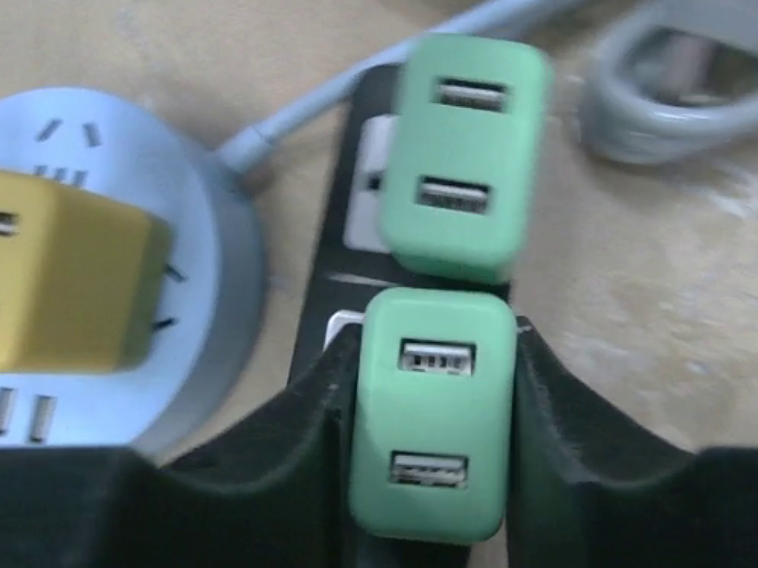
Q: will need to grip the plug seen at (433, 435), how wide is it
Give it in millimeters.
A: Around 26 millimeters.
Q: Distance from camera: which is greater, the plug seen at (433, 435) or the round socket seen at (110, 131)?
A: The round socket.
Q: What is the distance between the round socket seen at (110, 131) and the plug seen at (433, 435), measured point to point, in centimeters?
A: Around 13.0 centimeters.
